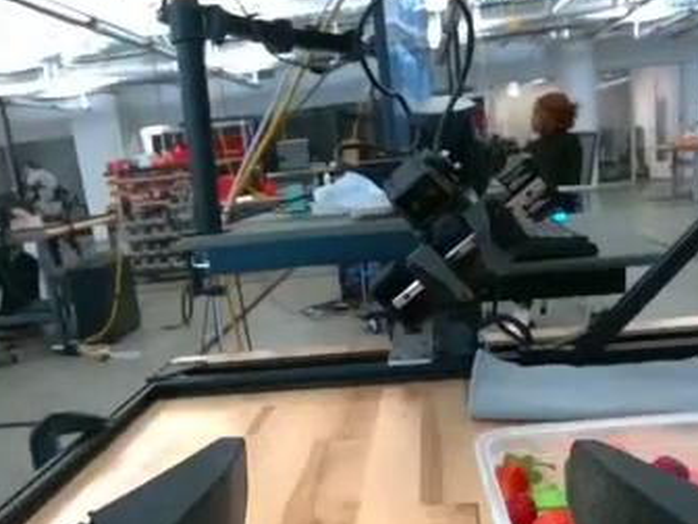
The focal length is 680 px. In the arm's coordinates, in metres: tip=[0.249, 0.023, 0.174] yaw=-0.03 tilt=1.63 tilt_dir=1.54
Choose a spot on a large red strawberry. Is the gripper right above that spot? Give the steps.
Large red strawberry: at (553, 522)
Spot straight below the gripper: below the image
Offset right in the image ≈ 0.086 m
Offset up in the image ≈ 0.235 m
Image right, in the arm's axes = (cos(yaw), sin(yaw)) = (cos(-0.03), sin(-0.03)) = (1.000, -0.030)
Image up, in the arm's axes = (-sin(yaw), cos(yaw)) = (0.030, 1.000)
Move = offset right · image right + offset up · image up = 0.086 · (1.000, -0.030) + 0.235 · (0.030, 1.000) = (0.093, 0.232) m
Goal = tip + move = (0.249, 0.023) + (0.093, 0.232) = (0.342, 0.255) m
Length of the move = √(0.093² + 0.232²) = 0.250 m
Lined up (within 0.02 m)? 0.250 ≥ 0.02, so no
